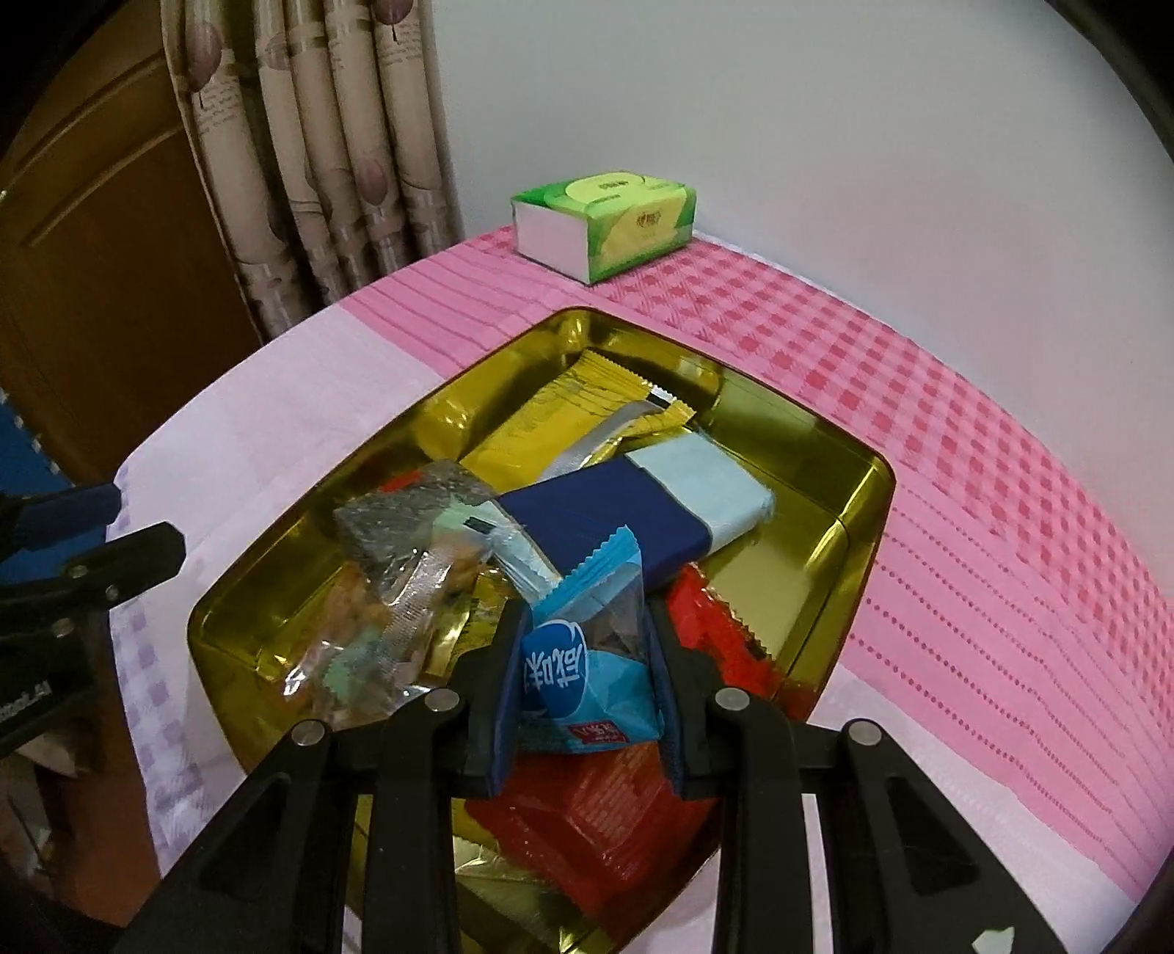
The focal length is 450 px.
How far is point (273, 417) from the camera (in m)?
0.24
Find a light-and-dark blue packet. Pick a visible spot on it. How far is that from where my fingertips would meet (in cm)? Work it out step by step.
Where the fingertips would meet: pixel (587, 621), depth ≈ 12.9 cm
Light-and-dark blue packet: pixel (585, 654), depth ≈ 9.0 cm
Ahead = object depth - fingertip depth = 9.0 - 12.9 = -3.9 cm
Right of the fingertips ≈ -0.1 cm
Down from the fingertips ≈ -0.4 cm
Distance = √(ahead² + right² + down²) = √((-3.9)² + (-0.1)² + (-0.4)²) = 3.9 cm
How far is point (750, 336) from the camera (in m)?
0.28
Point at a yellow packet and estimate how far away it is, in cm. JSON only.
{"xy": [572, 425], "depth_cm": 19.9}
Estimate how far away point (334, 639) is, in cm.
12.5
